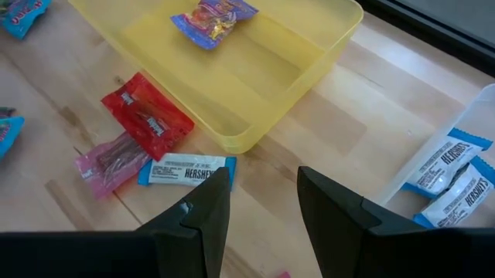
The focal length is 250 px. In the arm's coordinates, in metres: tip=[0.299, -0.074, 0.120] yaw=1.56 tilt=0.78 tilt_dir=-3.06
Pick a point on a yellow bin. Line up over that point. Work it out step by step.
Yellow bin: pixel (233, 70)
Where the gripper would land: (273, 216)
Error right in the image: about -0.040 m
Error up in the image: about 0.163 m
Image right, in the arm's axes = (cos(yaw), sin(yaw)) = (cos(1.56), sin(1.56)) = (0.011, 1.000)
Image up, in the arm's axes = (-sin(yaw), cos(yaw)) = (-1.000, 0.011)
Move = error right * image right + error up * image up = -0.040 * (0.011, 1.000) + 0.163 * (-1.000, 0.011) = (-0.163, -0.038) m
New position = tip + move = (0.299, -0.074) + (-0.163, -0.038) = (0.136, -0.112) m
Length of the move = sqrt((-0.163)^2 + (-0.038)^2) = 0.167 m
Lined up to begin with (within 0.02 m)? 0.167 >= 0.02, so no
